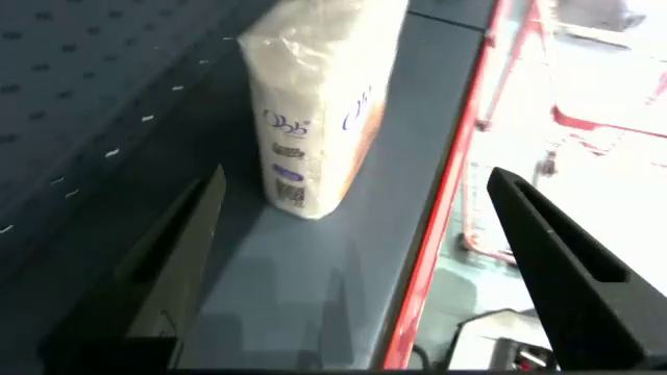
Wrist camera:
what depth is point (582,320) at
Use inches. It's 3.1 inches away.
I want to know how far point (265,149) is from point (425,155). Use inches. Close to 7.0 inches.
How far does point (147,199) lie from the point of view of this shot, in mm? 318 millimeters from the camera.
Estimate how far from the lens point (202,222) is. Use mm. About 108 millimeters.
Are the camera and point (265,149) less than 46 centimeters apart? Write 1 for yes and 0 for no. 1
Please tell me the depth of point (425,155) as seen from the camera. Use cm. Somewhere near 33.9 centimeters.
